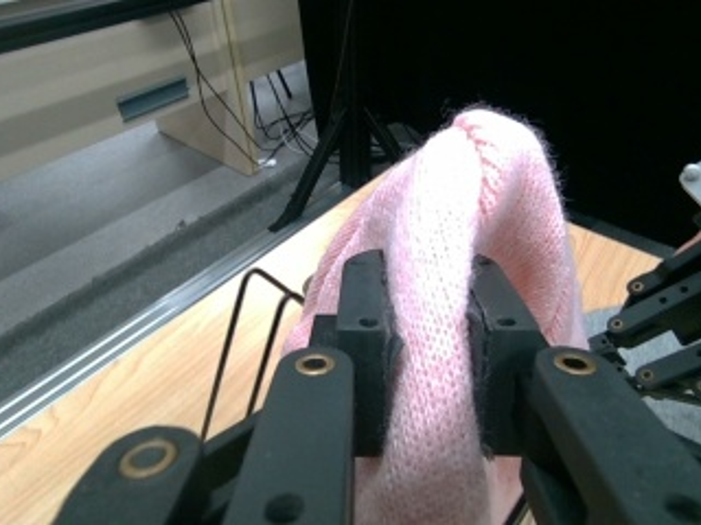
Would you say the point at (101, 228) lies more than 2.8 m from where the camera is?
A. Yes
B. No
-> B.
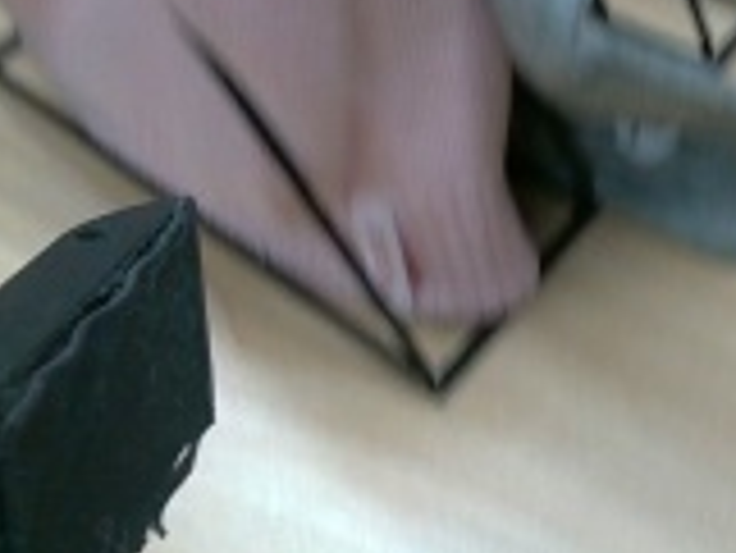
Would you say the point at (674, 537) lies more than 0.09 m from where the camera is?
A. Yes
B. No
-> A.
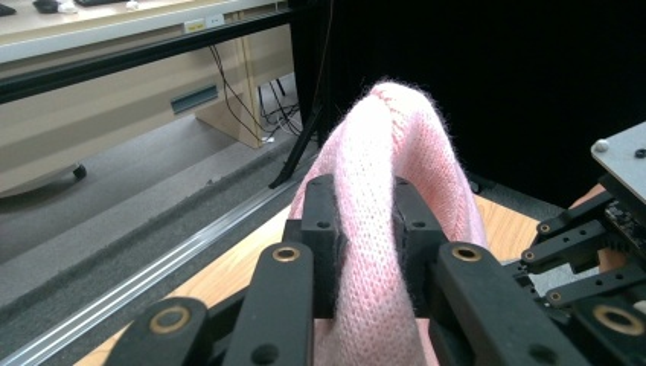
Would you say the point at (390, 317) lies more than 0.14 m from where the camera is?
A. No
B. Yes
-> A.
